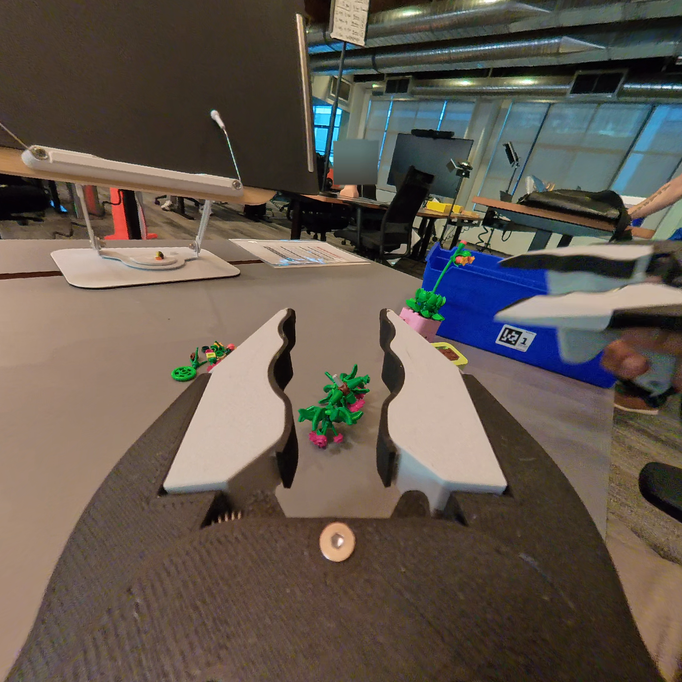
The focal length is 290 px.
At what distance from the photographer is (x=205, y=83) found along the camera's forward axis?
0.374 m

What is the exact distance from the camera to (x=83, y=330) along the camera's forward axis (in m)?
0.288

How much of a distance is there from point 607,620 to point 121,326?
37.8 cm

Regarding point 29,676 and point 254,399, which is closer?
point 29,676

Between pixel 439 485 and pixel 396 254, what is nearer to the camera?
pixel 439 485

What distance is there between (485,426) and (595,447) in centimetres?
29.6

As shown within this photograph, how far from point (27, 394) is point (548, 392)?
49.2 cm

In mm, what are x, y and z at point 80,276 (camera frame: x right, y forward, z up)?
(-334, 380, 83)

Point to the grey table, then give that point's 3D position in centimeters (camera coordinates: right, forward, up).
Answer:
(86, 370), at (-20.8, 24.2, -2.4)

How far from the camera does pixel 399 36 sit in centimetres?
442.6

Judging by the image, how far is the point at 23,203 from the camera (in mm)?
1485

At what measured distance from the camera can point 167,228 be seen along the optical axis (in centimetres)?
333.1

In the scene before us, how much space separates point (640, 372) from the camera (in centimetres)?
21.8

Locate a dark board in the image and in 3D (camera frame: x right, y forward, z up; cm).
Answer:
(156, 78), at (-21.5, 34.5, 30.6)

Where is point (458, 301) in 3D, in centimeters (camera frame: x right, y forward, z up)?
(15.9, 39.9, 5.3)

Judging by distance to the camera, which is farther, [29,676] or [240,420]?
[240,420]

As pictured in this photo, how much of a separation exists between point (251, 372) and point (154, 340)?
0.257 metres

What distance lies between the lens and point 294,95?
444 millimetres

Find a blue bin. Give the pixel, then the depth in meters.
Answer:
(485,305), 0.387 meters

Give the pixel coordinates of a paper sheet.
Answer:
(299, 252)

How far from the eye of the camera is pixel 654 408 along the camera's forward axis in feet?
5.342
